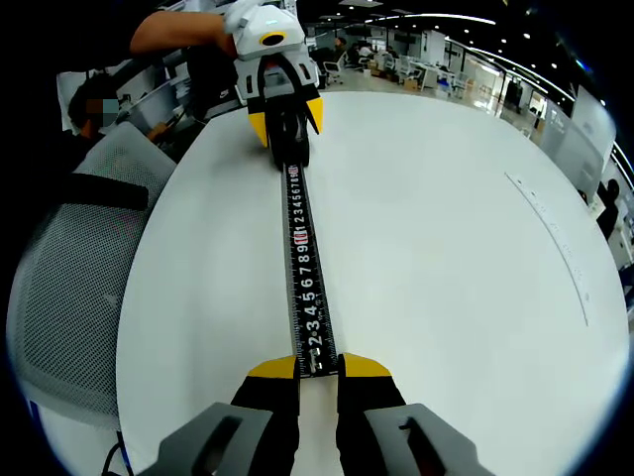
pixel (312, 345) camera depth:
4.7 inches
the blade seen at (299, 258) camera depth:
6.3 inches
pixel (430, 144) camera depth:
10.7 inches
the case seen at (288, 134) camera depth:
8.6 inches
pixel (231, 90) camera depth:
29.4 inches
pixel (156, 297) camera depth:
6.5 inches
